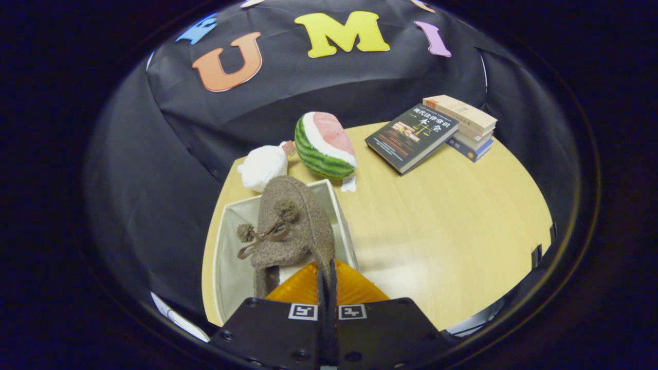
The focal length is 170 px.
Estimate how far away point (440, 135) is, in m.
0.365
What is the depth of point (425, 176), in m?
0.402
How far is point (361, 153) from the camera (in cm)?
51.7
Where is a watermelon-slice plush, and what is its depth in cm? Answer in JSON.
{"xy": [325, 149], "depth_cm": 36.7}
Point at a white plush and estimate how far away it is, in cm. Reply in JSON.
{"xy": [263, 166], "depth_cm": 39.2}
